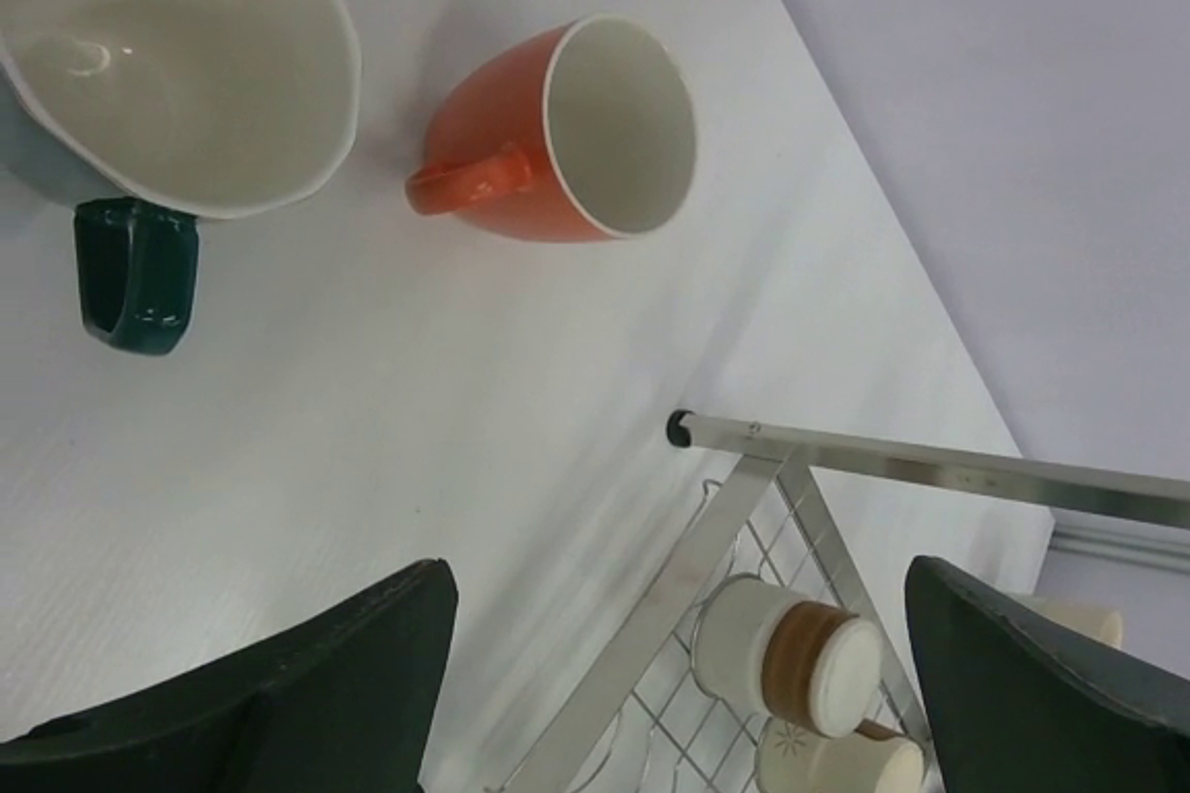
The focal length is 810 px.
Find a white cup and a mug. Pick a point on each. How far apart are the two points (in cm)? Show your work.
White cup: at (796, 659), depth ≈ 41.7 cm
Mug: at (529, 124), depth ≈ 28.6 cm
Difference across the image ≈ 24.8 cm
Depth difference = 41.7 − 28.6 = 13.1 cm
Distance = √(difference across the image² + depth difference²) = √(24.8² + 13.1²) = 28.0 cm
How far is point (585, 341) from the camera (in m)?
0.44
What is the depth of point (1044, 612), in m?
0.82
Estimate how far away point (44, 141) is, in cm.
26.1
